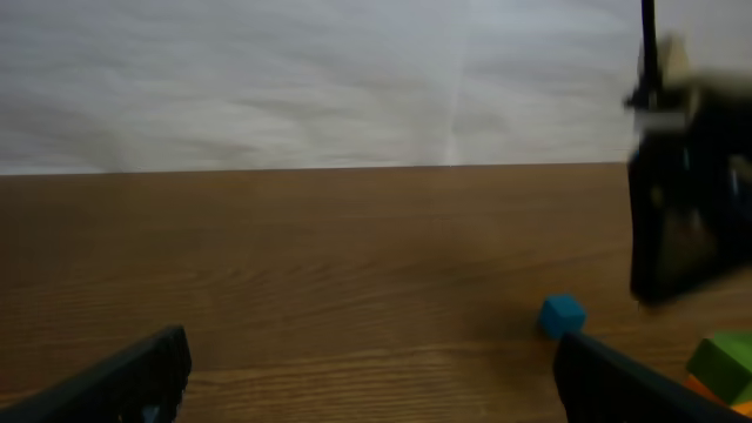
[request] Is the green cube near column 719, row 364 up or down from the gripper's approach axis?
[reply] down
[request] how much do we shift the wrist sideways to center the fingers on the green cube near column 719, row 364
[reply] right: 196 millimeters
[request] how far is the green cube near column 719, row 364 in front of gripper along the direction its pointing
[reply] approximately 97 millimeters
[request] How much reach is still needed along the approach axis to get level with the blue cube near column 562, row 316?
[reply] approximately 195 millimeters
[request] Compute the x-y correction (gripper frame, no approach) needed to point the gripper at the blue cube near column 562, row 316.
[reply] right: 158 millimeters; down: 155 millimeters
